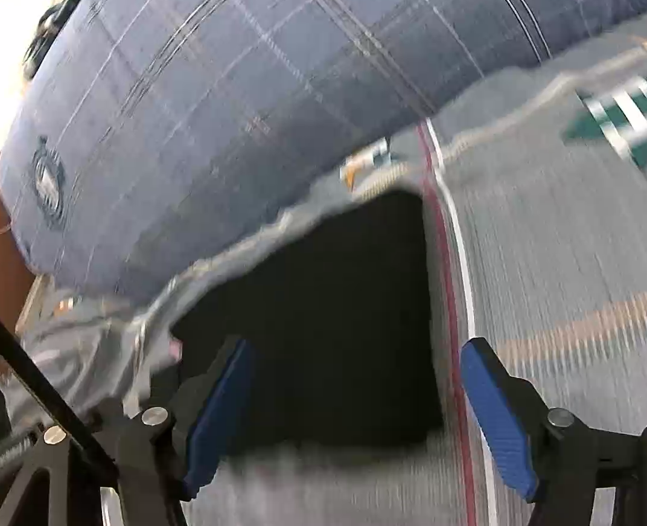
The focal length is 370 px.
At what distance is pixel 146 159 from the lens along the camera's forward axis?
459 mm

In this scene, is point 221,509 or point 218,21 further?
point 218,21

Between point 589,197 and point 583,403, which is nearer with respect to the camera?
point 583,403

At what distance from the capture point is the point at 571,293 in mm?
158

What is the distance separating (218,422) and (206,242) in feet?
1.535

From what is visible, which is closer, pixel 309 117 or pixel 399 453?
pixel 399 453

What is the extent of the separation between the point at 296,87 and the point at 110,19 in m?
0.299

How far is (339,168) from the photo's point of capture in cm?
41.2

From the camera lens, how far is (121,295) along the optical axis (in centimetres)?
62.2

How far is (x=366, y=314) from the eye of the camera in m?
0.185

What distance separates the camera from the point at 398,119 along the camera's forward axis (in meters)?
0.384

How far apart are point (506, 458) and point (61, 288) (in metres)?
0.833

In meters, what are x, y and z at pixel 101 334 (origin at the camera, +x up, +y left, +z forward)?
(-0.126, 0.386, 0.555)

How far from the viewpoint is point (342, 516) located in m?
0.178

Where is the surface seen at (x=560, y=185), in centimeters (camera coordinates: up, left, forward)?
(4.6, -14.4, 18.9)

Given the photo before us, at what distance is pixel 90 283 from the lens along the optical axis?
619 millimetres

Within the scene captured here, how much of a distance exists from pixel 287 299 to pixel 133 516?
6.76 inches
